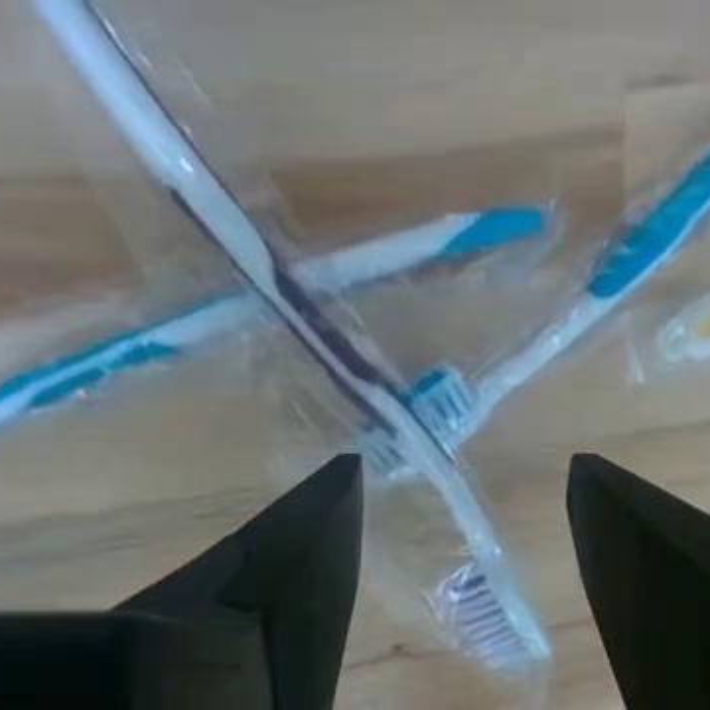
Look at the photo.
Q1. My fingers vs the toothbrush seen at (499, 628): how far apart, left to right? Answer in m.
A1. 0.011 meters to the right

Q2. Seen from my wrist camera, is the toothbrush seen at (499, 628) above or below my line, and how far? Answer in m.
A2. 0.069 meters down

Q3. depth from camera for the toothbrush seen at (499, 628)
Answer in m.
A3. 0.169 meters

